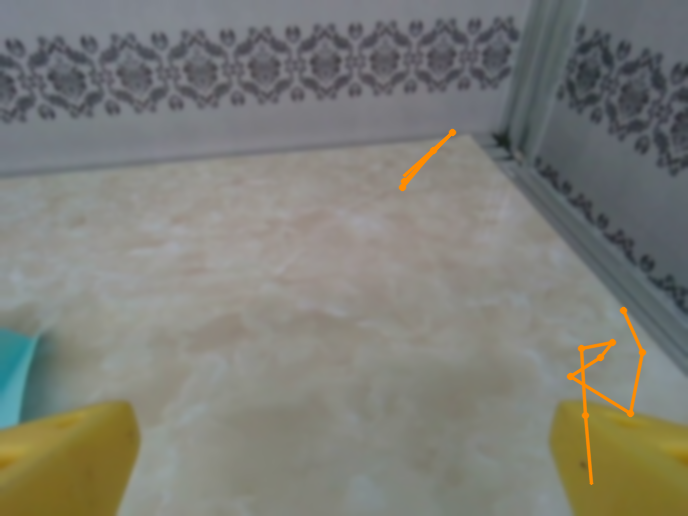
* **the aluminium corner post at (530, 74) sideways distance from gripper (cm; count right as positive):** 17.2
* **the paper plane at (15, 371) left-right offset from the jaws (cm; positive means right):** -16.7
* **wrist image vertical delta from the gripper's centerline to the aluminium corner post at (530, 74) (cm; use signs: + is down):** -6.0
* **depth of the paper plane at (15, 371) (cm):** 21.2
